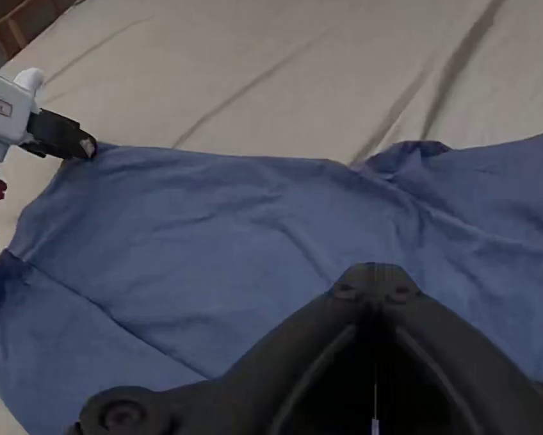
Query: the spot at pixel [186, 347] further than 70 centimeters from cam
(Y/N)
Result: N
Query: quick check: the spot at pixel [267, 186] or the spot at pixel [394, 18] closer to cam?
Result: the spot at pixel [267, 186]
Query: What's the range from the camera to the spot at pixel [250, 340]? Round it.
Result: 28 centimeters
Query: does the camera sit more than 80 centimeters from the spot at pixel [444, 115]
(Y/N)
Result: N
Query: How much distance separates the camera from the spot at pixel [183, 341]? Round it.
Result: 30 centimeters
